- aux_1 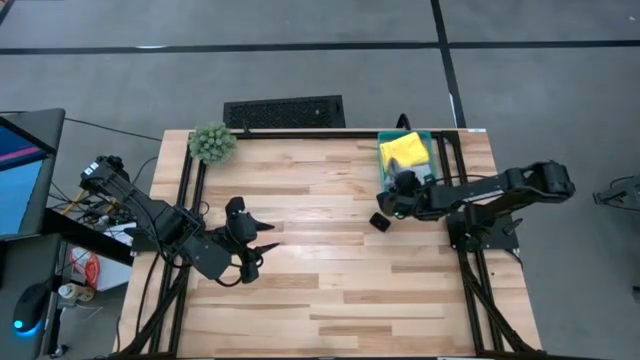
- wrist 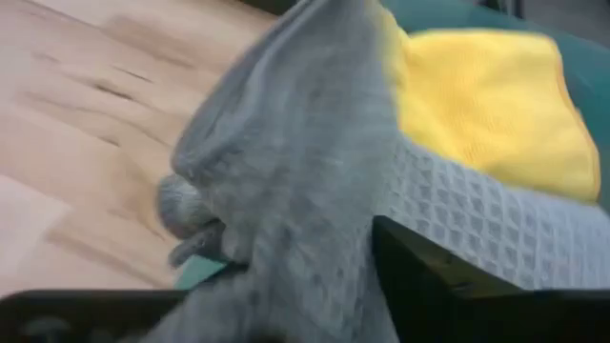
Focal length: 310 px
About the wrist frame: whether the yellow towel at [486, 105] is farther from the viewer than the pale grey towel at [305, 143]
Yep
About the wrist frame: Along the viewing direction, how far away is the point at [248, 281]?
6.0 centimeters
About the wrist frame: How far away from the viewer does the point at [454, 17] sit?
21.6 centimeters
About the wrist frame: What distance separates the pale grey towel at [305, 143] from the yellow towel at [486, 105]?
11.7 centimeters
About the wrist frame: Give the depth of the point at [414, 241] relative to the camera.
8.2 centimeters
